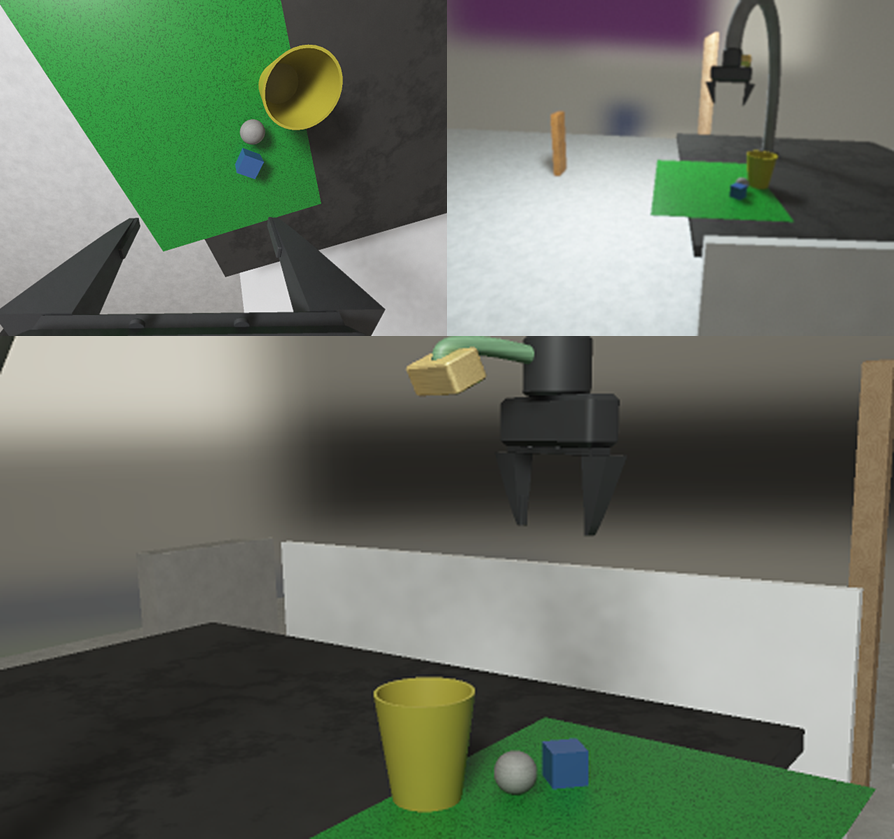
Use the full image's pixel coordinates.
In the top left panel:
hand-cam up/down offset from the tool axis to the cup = up 5.6 centimeters
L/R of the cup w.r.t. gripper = right
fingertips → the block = 23.0 centimeters
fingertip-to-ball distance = 21.9 centimeters
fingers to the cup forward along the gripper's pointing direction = 23.6 centimeters
